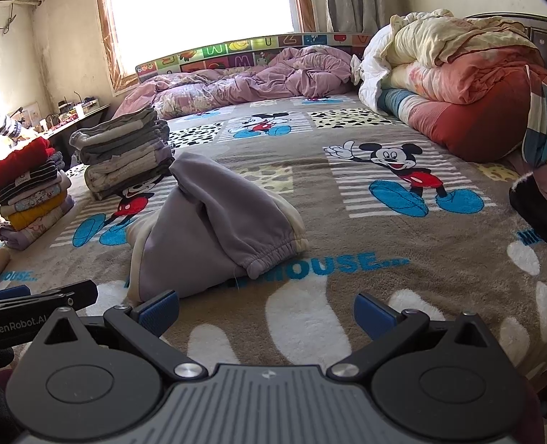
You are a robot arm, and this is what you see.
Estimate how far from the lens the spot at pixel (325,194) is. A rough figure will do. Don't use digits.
Forty-six centimetres
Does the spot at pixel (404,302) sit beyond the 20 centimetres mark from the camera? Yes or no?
Yes
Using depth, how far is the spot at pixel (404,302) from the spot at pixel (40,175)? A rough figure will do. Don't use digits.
Seventy-five centimetres
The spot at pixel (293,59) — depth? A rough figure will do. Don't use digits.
One hundred forty-six centimetres
